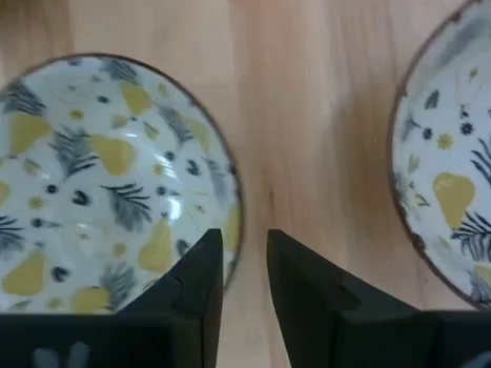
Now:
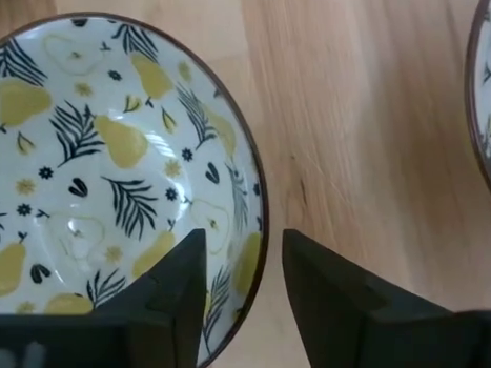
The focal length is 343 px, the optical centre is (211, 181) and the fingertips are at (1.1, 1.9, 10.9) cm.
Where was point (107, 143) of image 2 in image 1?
[101, 157]
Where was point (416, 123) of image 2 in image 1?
[363, 151]
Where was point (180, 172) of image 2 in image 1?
[165, 172]
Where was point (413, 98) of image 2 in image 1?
[363, 131]
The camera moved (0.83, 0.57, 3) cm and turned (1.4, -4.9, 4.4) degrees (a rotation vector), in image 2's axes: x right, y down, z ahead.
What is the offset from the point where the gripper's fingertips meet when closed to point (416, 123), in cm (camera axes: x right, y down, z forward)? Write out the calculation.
In image 1: (363, 151)
Lens distortion: small
With the camera's turn undone = (363, 151) rotated by (-1.4, 4.9, -4.4) degrees = (397, 145)
Disparity in y = 145 - 123 = 22 px
Pixels from centre = 145 - 181 = -36 px
Depth = (focal length × move down - pixels from centre × move ahead) / disparity = (343 × 0.57 - (-36) × 3) / 22 = (195.51 - (-108)) / 22 = 303.51 / 22 = 13.8 cm
Right of the camera ≈ 8.4 cm
Down from the camera ≈ -2.4 cm
From the fingertips = (right, down, depth) - fingertips = (8.4, -2.4, 13.8) - (1.1, 1.9, 10.9) = (7.3, -4.3, 2.9) cm
Is that point where the fingertips would close? no
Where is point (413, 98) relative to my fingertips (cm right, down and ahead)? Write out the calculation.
In image 1: (363, 131)
Lens distortion: small
With the camera's turn undone = (363, 131) rotated by (-1.4, 4.9, -4.4) degrees = (395, 124)
Disparity in y = 124 - 98 = 26 px
Pixels from centre = 124 - 181 = -57 px
Depth = (focal length × move down - pixels from centre × move ahead) / disparity = (343 × 0.57 - (-57) × 3) / 26 = (195.51 - (-171)) / 26 = 366.51 / 26 = 14.1 cm
Right of the camera = (x - centre x) × depth / focal length = (413 - 211) × 14.1 / 343 = 8.3 cm
Down from the camera = (y - centre y) × depth / focal length = (98 - 181) × 14.1 / 343 = -3.4 cm
From the fingertips = (right, down, depth) - fingertips = (8.3, -3.4, 14.1) - (1.1, 1.9, 10.9) = (7.2, -5.3, 3.2) cm
Is that point where the fingertips would close? no
